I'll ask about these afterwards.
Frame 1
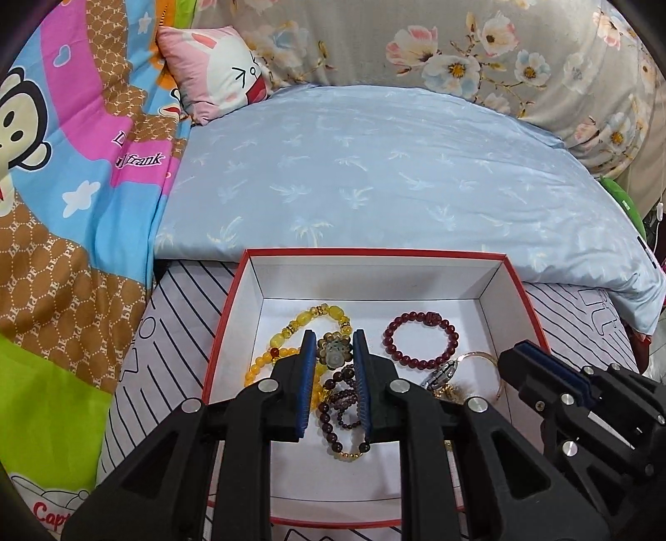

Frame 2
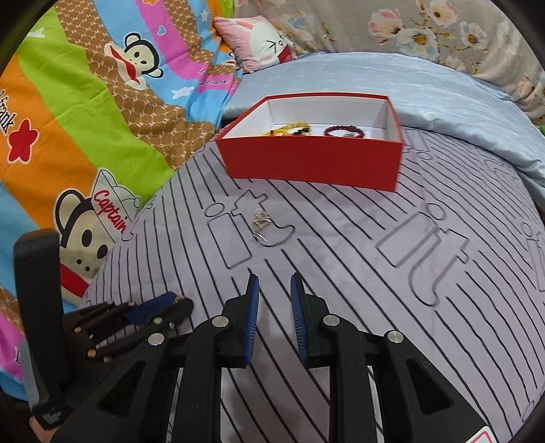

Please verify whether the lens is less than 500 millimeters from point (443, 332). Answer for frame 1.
yes
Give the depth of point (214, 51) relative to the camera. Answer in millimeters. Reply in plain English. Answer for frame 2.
Somewhere near 574 millimeters.
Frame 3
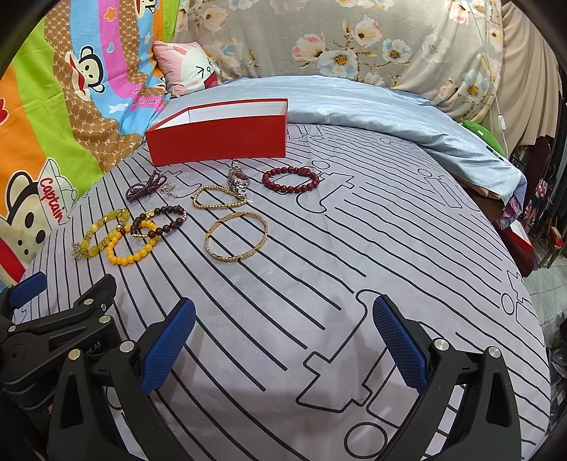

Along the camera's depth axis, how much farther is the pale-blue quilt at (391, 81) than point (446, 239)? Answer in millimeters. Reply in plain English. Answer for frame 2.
By about 250 millimeters.
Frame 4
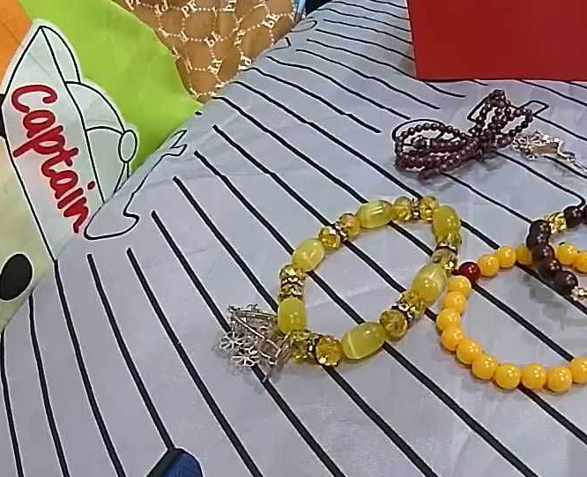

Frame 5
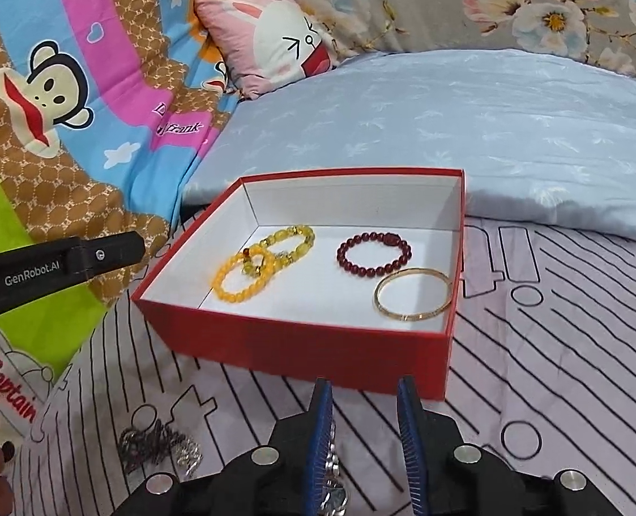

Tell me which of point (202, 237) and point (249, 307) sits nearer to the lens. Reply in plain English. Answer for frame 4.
point (249, 307)
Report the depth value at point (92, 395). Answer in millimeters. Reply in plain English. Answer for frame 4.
It's about 183 millimeters away.
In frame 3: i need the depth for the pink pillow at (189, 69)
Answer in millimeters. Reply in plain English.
735 millimeters, roughly.
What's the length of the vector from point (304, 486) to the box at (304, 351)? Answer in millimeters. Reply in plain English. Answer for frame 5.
134 millimeters
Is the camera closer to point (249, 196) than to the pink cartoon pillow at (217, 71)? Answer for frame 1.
yes
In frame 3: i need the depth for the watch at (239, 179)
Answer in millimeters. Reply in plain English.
The watch at (239, 179) sits about 248 millimeters away.
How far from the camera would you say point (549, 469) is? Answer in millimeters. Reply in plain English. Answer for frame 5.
The depth is 136 millimeters.
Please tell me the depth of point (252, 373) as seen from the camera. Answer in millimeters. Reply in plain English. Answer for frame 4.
Its depth is about 173 millimeters.
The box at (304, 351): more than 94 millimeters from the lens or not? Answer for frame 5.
yes
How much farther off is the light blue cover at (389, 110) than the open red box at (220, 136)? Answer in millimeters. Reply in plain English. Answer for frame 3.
I'd say 283 millimeters.
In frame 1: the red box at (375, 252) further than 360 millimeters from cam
no
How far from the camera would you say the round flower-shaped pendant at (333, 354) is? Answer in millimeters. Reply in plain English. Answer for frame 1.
I'd say 122 millimeters.
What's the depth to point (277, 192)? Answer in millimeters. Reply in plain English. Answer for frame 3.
It's 247 millimeters away.
